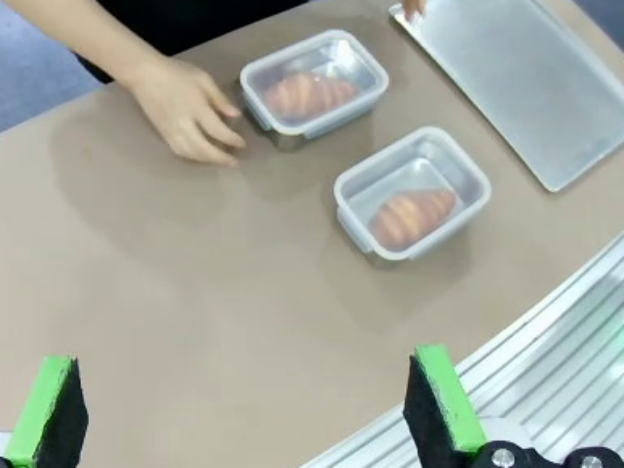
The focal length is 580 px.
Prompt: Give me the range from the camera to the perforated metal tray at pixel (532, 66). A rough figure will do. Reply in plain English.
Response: Measured from the camera, the perforated metal tray at pixel (532, 66) is 37 inches away.

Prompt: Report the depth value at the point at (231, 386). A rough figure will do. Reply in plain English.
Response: The distance between the lens and the point at (231, 386) is 26 inches.

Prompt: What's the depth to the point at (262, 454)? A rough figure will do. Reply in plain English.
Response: The camera sees the point at (262, 454) at a depth of 25 inches.

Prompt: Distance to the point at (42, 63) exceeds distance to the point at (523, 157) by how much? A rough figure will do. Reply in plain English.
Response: Taking the point at (523, 157) as the reference, the point at (42, 63) is farther away by 42 inches.

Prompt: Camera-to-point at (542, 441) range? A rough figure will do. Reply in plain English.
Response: The z-distance from the camera to the point at (542, 441) is 32 inches.

